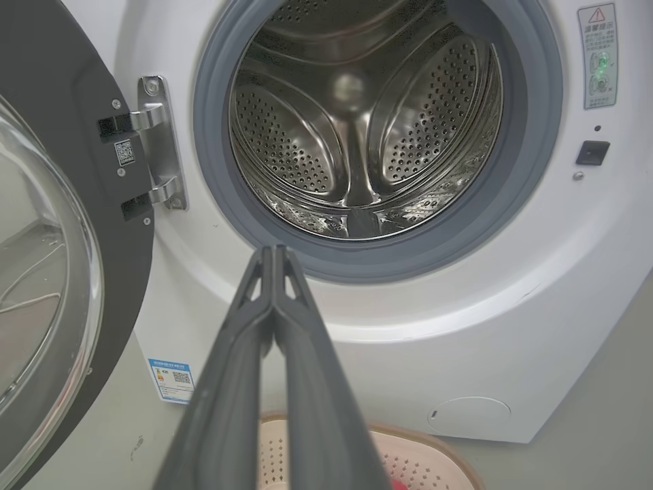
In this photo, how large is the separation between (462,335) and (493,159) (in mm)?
211

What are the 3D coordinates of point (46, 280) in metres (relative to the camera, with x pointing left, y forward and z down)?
(0.227, 0.244, 0.029)

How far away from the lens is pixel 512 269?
409 mm

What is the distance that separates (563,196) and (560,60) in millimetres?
129

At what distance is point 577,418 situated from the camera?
63.3cm

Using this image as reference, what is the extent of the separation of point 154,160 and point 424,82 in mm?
542

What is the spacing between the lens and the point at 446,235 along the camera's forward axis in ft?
1.327

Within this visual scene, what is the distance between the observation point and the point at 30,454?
0.193 metres

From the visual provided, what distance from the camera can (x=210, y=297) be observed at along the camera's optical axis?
0.427 meters

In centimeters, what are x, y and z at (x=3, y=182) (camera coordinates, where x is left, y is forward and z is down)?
(21.9, 19.7, -4.3)

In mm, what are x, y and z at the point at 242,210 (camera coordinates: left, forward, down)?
(98, 381, -39)

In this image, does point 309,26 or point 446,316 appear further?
point 309,26

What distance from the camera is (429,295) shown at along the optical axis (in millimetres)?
435

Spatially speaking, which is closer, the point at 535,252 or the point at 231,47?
the point at 231,47

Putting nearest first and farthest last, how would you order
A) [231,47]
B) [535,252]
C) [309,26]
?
[231,47] < [535,252] < [309,26]

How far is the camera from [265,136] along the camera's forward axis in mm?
708

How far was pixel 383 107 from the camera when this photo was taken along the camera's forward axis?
2.245 feet

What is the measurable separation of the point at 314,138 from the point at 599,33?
497mm

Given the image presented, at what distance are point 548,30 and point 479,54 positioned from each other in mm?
413

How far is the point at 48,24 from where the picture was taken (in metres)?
0.199

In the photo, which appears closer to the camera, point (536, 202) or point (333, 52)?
point (536, 202)

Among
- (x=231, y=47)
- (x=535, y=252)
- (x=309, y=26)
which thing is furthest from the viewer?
(x=309, y=26)

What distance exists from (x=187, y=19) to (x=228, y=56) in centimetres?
4.7
